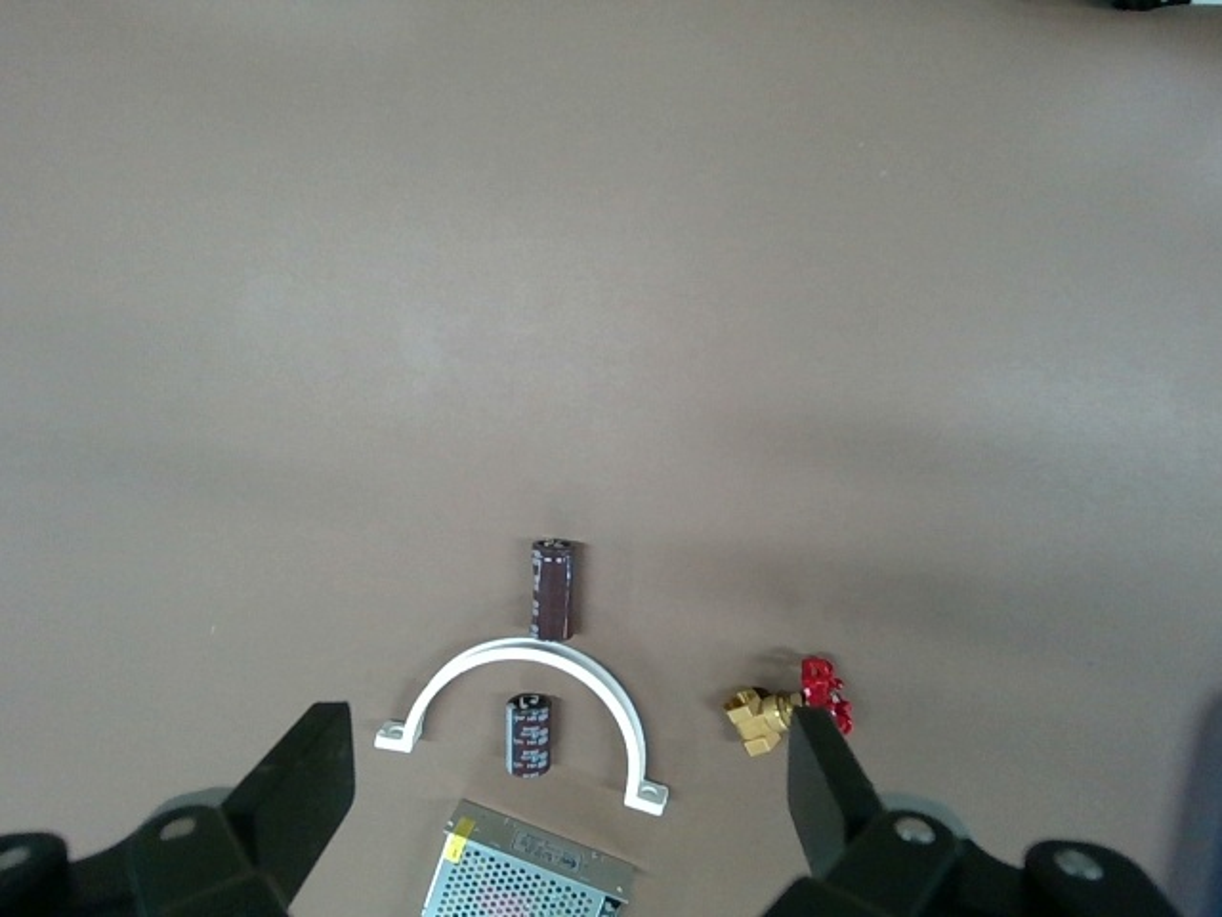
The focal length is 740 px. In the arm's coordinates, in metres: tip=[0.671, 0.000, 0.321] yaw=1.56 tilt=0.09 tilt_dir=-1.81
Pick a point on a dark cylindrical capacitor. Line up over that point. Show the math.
Dark cylindrical capacitor: at (527, 711)
Going straight down, the gripper lands at: (645, 527)
Offset right in the picture ≈ -0.078 m
Offset up in the picture ≈ -0.118 m
Picture right, in the arm's axes = (cos(yaw), sin(yaw)) = (cos(1.56), sin(1.56)) = (0.011, 1.000)
Picture up, in the arm's axes = (-sin(yaw), cos(yaw)) = (-1.000, 0.011)
Move = offset right × picture right + offset up × picture up = -0.078 × (0.011, 1.000) + (-0.118) × (-1.000, 0.011) = (0.117, -0.079) m
New position = tip + move = (0.671, 0.000) + (0.117, -0.079) = (0.788, -0.079) m
Length of the move = √(0.117² + (-0.079)²) = 0.141 m
Lined up already (within 0.02 m)? 0.141 ≥ 0.02, so no
